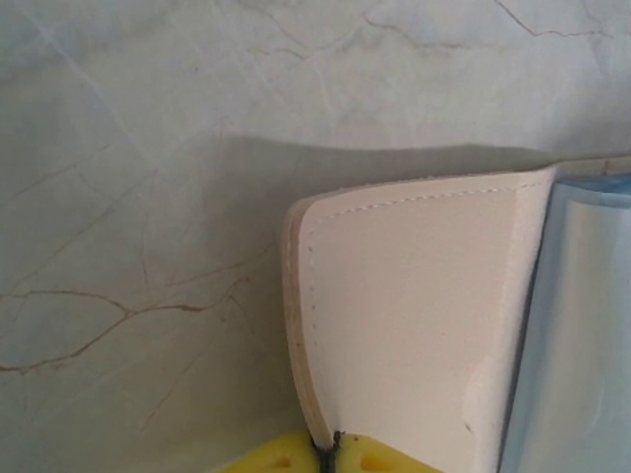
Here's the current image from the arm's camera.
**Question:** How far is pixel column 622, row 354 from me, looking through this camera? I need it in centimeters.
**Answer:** 13.1cm.

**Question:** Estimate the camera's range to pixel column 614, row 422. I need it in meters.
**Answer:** 0.135m.

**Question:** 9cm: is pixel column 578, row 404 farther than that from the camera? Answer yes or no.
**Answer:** Yes.

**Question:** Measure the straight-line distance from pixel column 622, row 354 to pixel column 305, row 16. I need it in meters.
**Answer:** 0.112m.

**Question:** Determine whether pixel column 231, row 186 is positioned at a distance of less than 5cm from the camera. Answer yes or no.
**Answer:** No.

